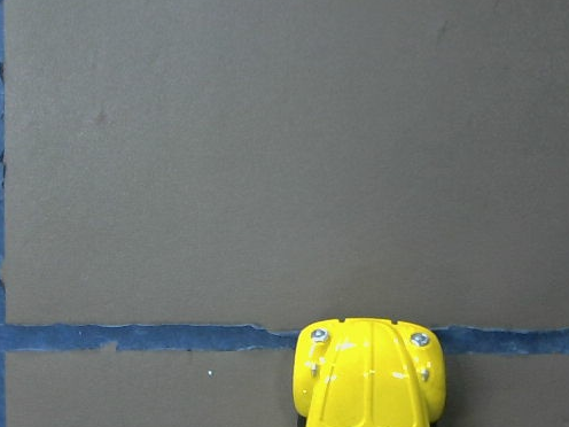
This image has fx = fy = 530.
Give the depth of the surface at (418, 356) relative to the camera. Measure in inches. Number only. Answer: 5.9
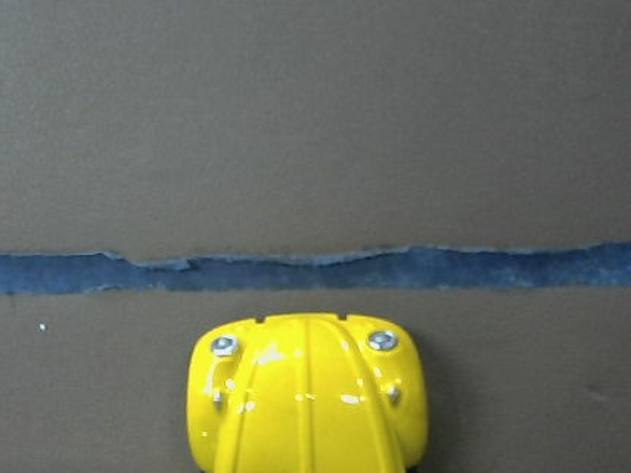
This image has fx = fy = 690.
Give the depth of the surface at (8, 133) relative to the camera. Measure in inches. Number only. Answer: 6.0
